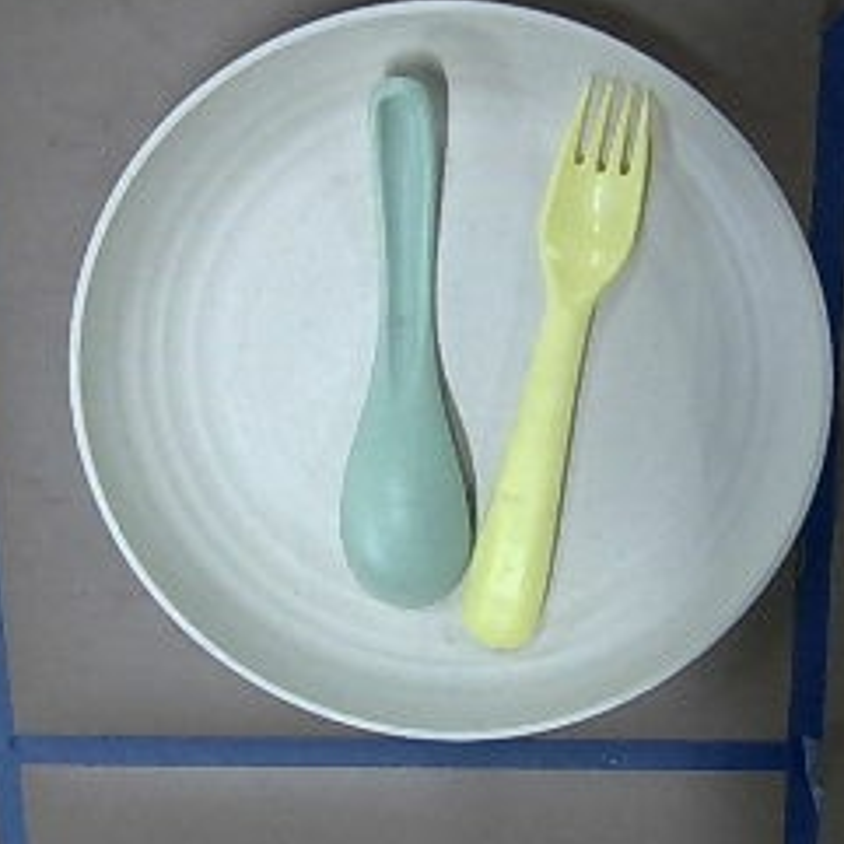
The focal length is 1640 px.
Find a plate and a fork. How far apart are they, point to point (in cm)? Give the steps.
Plate: at (225, 295), depth ≈ 44.7 cm
Fork: at (593, 208), depth ≈ 42.5 cm
Offset across the image ≈ 10.2 cm
Depth offset = 44.7 - 42.5 = 2.2 cm
Distance = √(offset across the image² + depth offset²) = √(10.2² + 2.2²) = 10.4 cm
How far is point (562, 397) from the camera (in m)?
0.44
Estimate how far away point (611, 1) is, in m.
0.42
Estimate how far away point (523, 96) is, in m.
0.43
